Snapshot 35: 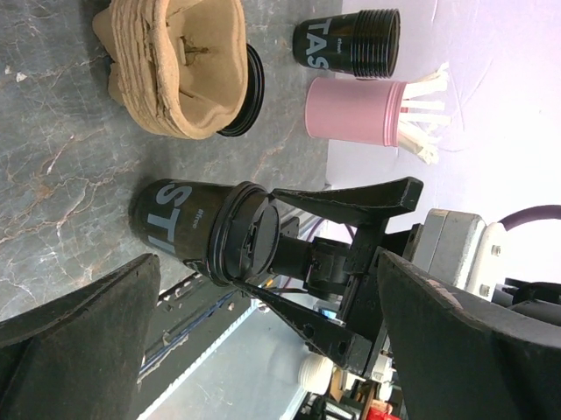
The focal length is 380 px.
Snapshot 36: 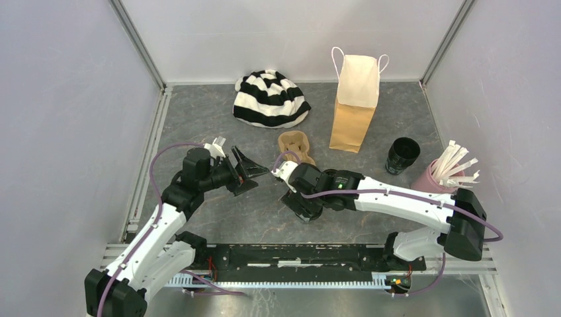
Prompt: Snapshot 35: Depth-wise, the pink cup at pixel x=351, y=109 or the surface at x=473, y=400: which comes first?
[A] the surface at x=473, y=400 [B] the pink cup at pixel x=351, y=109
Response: A

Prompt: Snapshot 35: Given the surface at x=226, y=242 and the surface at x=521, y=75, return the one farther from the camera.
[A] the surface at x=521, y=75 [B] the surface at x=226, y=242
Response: A

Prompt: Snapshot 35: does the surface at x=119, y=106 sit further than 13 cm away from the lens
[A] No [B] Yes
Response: B

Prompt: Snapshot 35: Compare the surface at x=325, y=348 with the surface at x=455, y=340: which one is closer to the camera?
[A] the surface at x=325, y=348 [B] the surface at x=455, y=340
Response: B

